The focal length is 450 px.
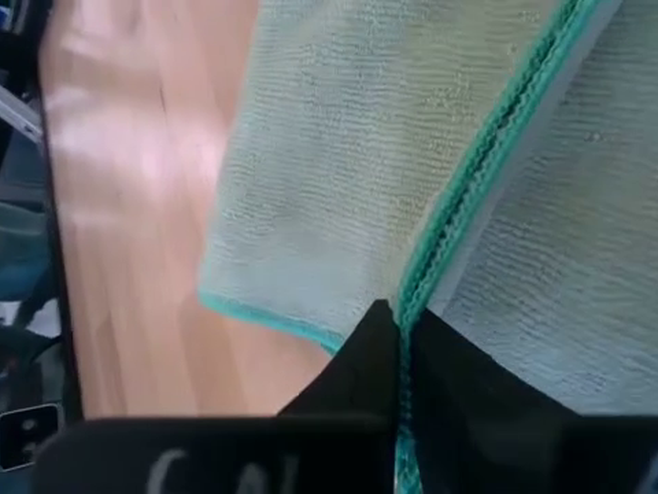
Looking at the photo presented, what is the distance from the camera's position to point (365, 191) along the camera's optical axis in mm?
164

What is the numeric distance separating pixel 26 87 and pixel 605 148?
0.716m

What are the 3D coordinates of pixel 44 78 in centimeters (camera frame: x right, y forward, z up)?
(-33.7, 55.6, 20.0)

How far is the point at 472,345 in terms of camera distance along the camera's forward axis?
0.076 m

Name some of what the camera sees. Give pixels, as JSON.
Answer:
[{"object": "olive towel", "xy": [365, 151]}]

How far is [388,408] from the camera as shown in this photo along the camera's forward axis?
0.060 metres

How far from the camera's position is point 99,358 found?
386 millimetres

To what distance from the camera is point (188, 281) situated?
27.1 centimetres

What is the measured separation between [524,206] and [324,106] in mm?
93

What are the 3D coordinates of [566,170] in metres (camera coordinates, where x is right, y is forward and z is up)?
(0.064, 0.115, 0.021)

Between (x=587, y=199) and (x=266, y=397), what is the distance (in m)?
0.160

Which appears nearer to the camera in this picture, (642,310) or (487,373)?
(487,373)

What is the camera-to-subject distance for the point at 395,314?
0.299 feet

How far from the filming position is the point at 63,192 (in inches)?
18.90

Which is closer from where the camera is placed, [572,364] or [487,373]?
[487,373]

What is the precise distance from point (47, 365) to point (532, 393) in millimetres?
462

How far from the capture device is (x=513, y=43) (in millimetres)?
125

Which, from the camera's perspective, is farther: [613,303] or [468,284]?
[468,284]
